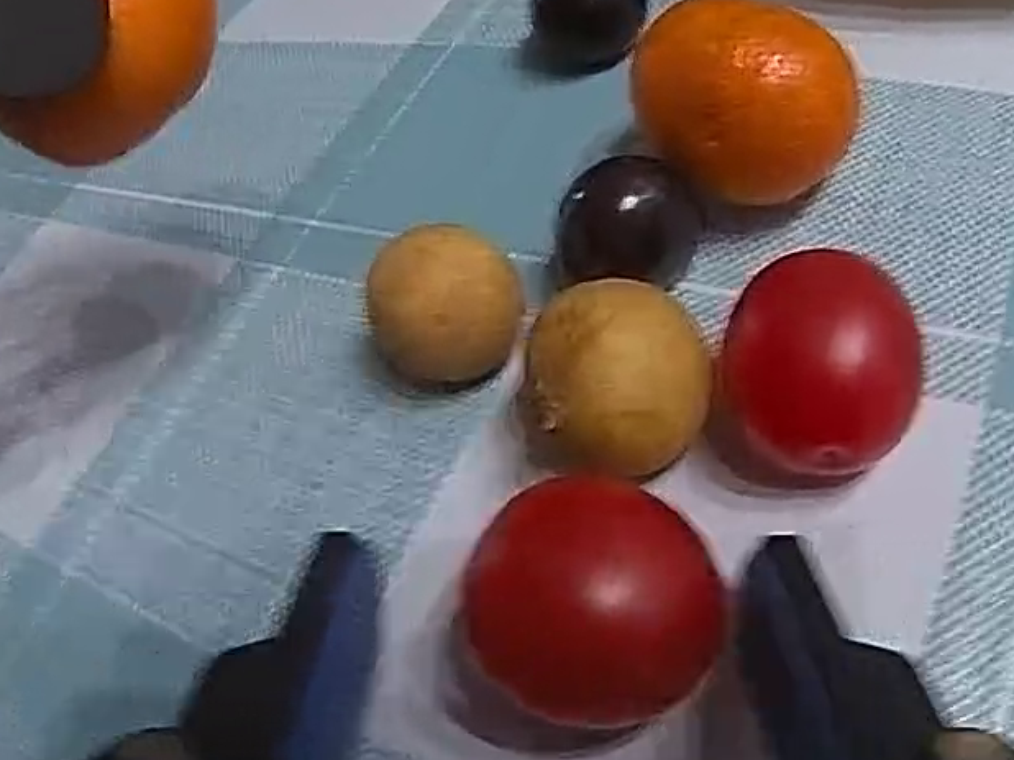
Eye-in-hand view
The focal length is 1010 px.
Operator: Who is nearer to the camera, the small orange seen at x=749, y=91 or the red tomato seen at x=593, y=603?
Robot: Looks like the red tomato.
Operator: gripper aperture needed for the small orange seen at x=749, y=91?
Robot: I'd say 38 mm.
Operator: will need to grip the red tomato seen at x=593, y=603, how wide is it
Robot: Roughly 30 mm.
